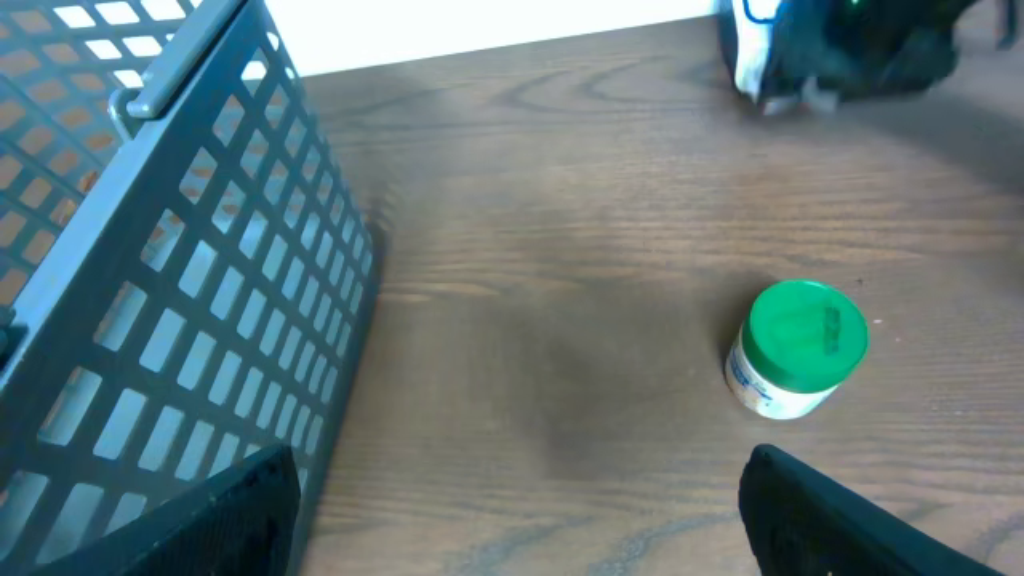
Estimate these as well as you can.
How long is it, the green-lidded jar @ (797, 352)? Use millimetres. Answer in JSON.
Answer:
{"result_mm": 98}
What's the camera's distance to the green-lidded jar @ (797, 352)? Use millimetres. Answer in JSON.
Answer:
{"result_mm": 296}
